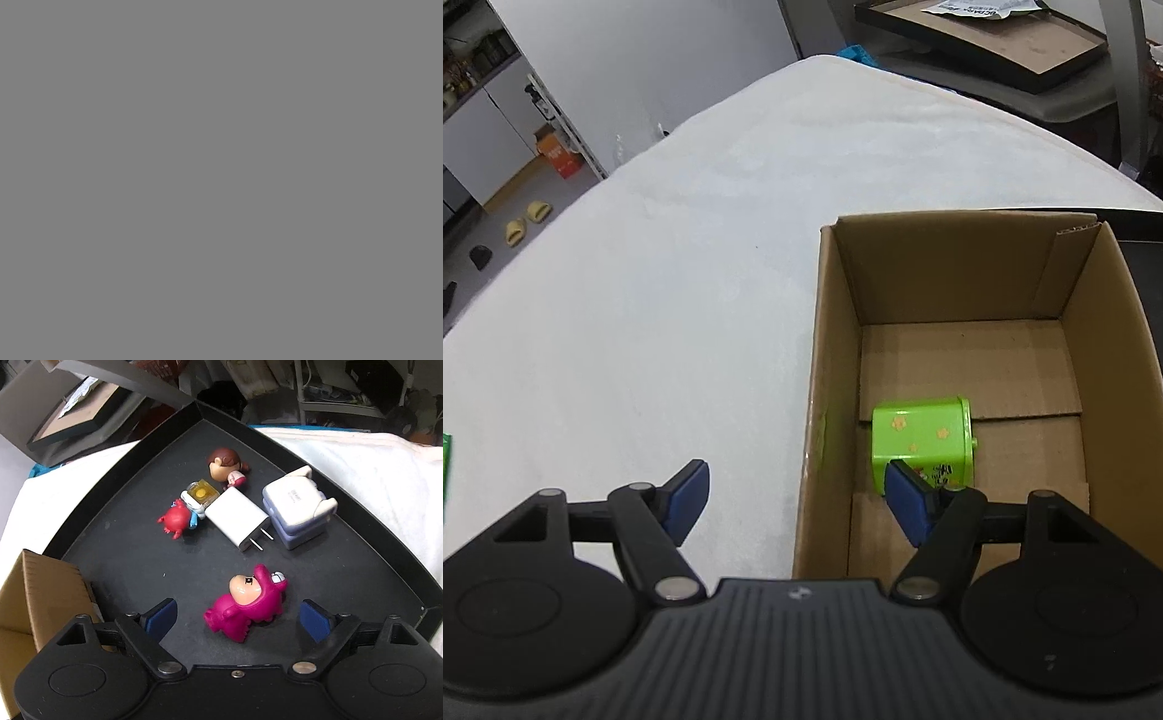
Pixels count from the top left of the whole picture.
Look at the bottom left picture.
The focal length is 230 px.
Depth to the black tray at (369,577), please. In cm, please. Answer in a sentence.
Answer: The camera sees the black tray at (369,577) at a depth of 15.0 cm.
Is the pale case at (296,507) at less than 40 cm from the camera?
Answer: Yes
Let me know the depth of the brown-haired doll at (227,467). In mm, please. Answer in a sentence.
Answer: The brown-haired doll at (227,467) lies at roughly 199 mm from the camera.
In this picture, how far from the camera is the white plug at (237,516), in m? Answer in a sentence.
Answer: The white plug at (237,516) appears at a camera distance of 0.187 m.
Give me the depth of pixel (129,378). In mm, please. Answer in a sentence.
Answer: The camera sees pixel (129,378) at a depth of 337 mm.
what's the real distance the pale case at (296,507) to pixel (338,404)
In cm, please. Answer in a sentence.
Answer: The distance from the pale case at (296,507) to pixel (338,404) is 51.1 cm.
